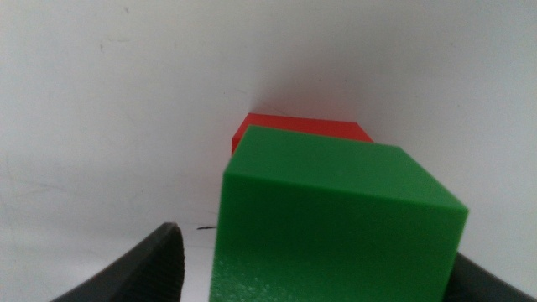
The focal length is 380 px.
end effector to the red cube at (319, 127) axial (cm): 5
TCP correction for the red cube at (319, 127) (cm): 2 right, 3 up
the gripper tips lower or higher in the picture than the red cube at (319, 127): lower
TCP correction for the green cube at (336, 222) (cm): 1 right, 3 up
